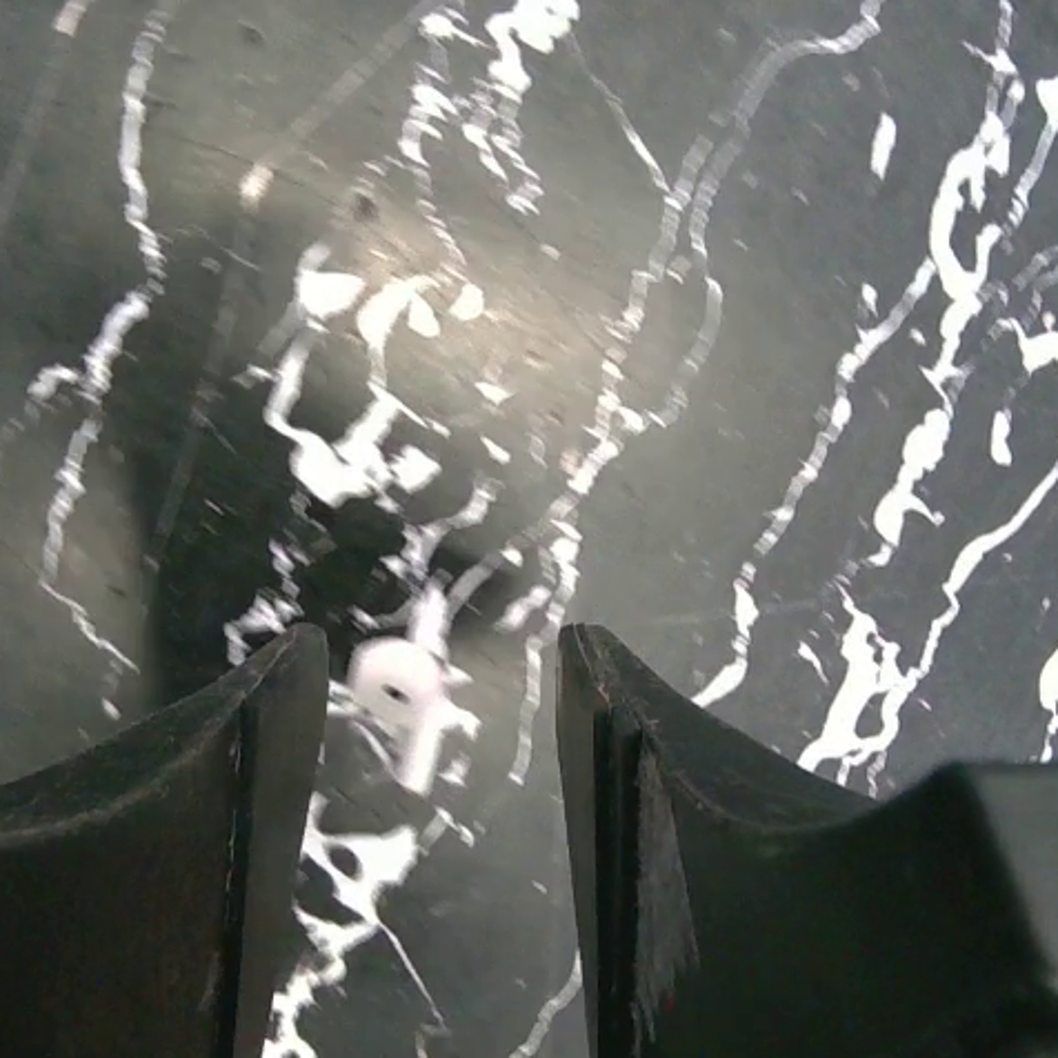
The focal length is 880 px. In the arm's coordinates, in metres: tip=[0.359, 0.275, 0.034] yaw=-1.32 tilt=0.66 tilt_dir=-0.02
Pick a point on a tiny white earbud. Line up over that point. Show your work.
Tiny white earbud: at (401, 681)
Where the gripper would land: (423, 606)
Gap right in the image ≈ -0.005 m
Gap up in the image ≈ -0.015 m
Image right, in the arm's axes = (cos(yaw), sin(yaw)) = (cos(-1.32), sin(-1.32)) = (0.248, -0.969)
Image up, in the arm's axes = (-sin(yaw), cos(yaw)) = (0.969, 0.248)
Move = gap right * image right + gap up * image up = -0.005 * (0.248, -0.969) + (-0.015) * (0.969, 0.248) = (-0.016, 0.001) m
New position = tip + move = (0.359, 0.275) + (-0.016, 0.001) = (0.343, 0.276) m
Distance to move = sqrt((-0.016)^2 + 0.001^2) = 0.016 m
Lined up already (within 0.02 m)? 0.016 < 0.02, so yes
